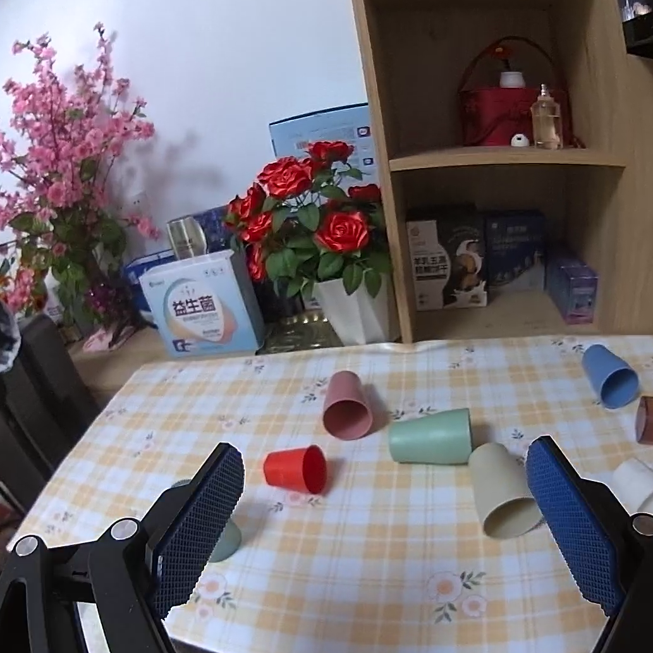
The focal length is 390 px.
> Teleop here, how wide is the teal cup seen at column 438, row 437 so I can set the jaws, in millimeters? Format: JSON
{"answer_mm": 63}
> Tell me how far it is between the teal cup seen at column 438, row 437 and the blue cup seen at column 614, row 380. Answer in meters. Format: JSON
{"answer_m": 0.314}
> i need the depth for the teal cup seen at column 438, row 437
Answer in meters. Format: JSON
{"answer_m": 0.471}
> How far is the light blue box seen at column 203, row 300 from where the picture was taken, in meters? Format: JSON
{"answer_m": 0.835}
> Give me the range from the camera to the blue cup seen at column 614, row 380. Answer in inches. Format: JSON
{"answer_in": 21.4}
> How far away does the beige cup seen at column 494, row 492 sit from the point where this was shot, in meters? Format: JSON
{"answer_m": 0.378}
